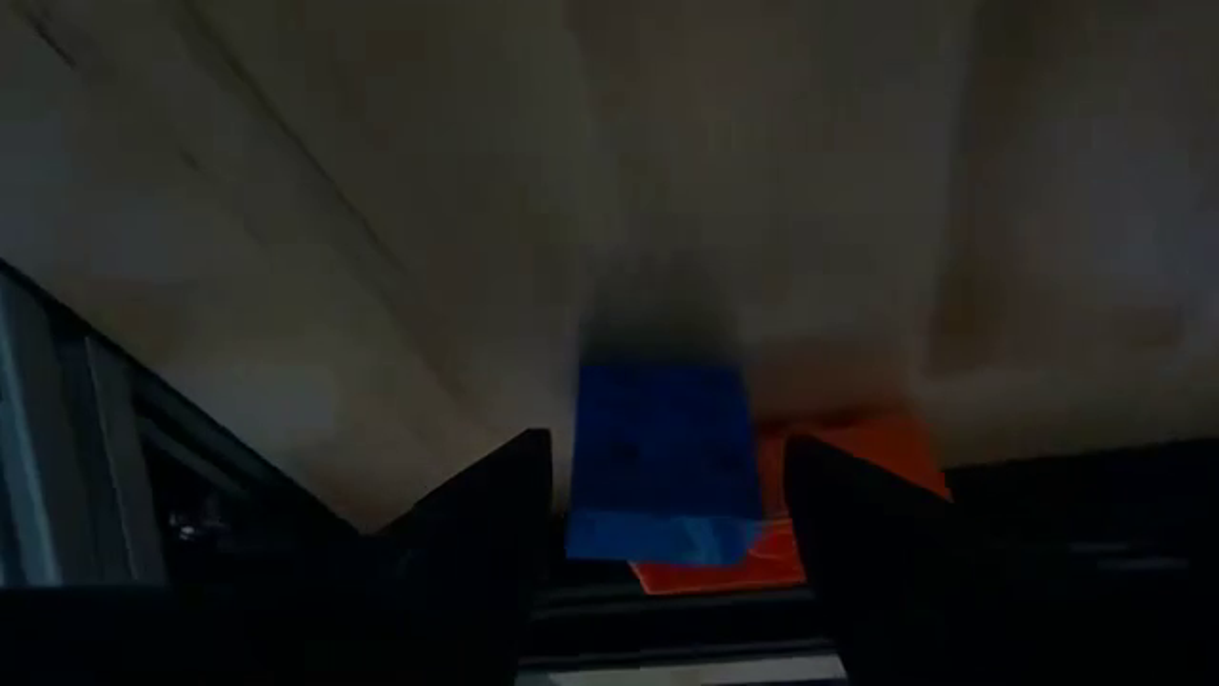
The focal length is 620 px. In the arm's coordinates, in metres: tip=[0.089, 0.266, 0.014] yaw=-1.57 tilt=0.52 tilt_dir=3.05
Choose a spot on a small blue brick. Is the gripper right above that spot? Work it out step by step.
Small blue brick: pixel (667, 492)
Going straight down, the gripper lands at: (675, 452)
Offset right in the image: about -0.001 m
Offset up in the image: about 0.002 m
Image right, in the arm's axes = (cos(yaw), sin(yaw)) = (cos(-1.57), sin(-1.57)) = (0.001, -1.000)
Image up, in the arm's axes = (-sin(yaw), cos(yaw)) = (1.000, 0.001)
Move = offset right * image right + offset up * image up = -0.001 * (0.001, -1.000) + 0.002 * (1.000, 0.001) = (0.002, 0.001) m
Goal = tip + move = (0.089, 0.266) + (0.002, 0.001) = (0.091, 0.267) m
Length of the move = sqrt(0.002^2 + 0.001^2) = 0.002 m
Lined up (within 0.02 m)? 0.002 < 0.02, so yes
